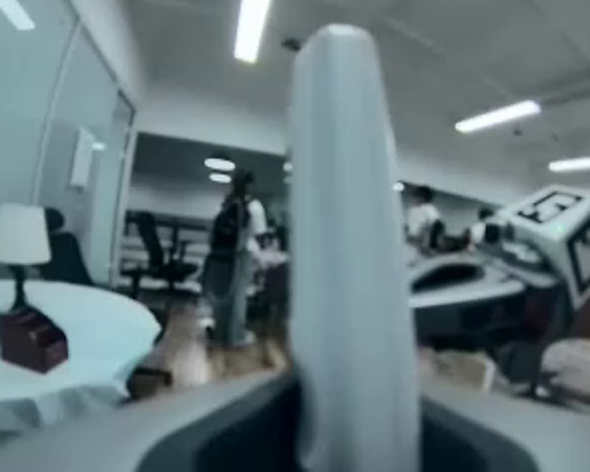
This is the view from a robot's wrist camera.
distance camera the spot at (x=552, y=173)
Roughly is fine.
About 5.13 meters from the camera.
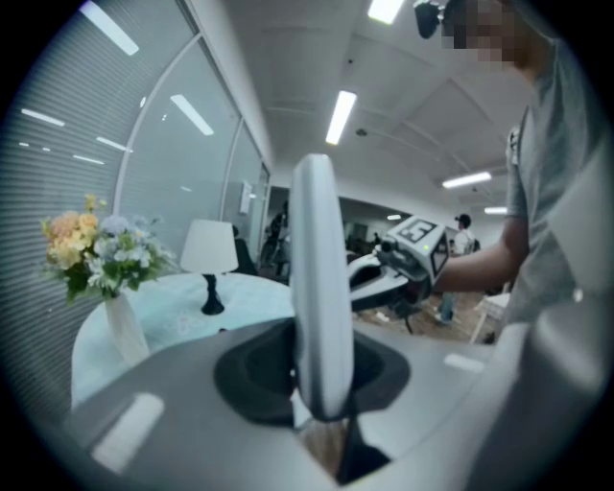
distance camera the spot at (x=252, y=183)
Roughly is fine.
About 2.32 meters from the camera.
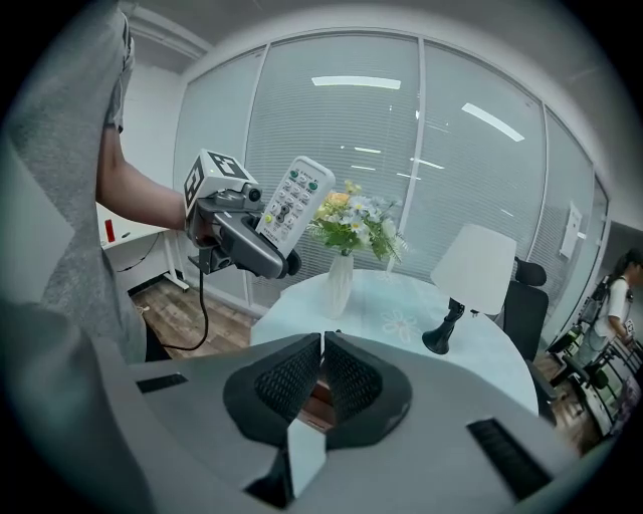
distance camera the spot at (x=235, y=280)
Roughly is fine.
About 1.33 meters from the camera.
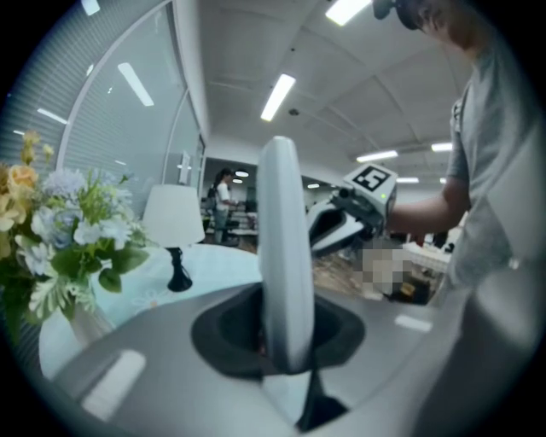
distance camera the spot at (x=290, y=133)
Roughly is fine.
About 3.55 meters from the camera.
